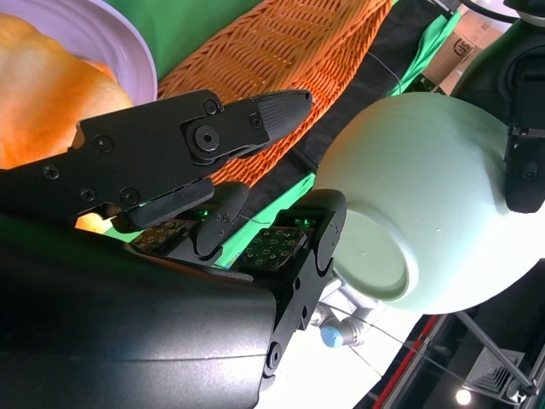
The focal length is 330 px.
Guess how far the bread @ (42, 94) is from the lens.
124 mm
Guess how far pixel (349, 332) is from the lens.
1326 mm
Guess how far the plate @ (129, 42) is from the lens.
188 mm
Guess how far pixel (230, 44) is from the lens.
270 mm
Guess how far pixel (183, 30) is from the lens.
237 mm
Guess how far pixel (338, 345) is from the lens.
1317 mm
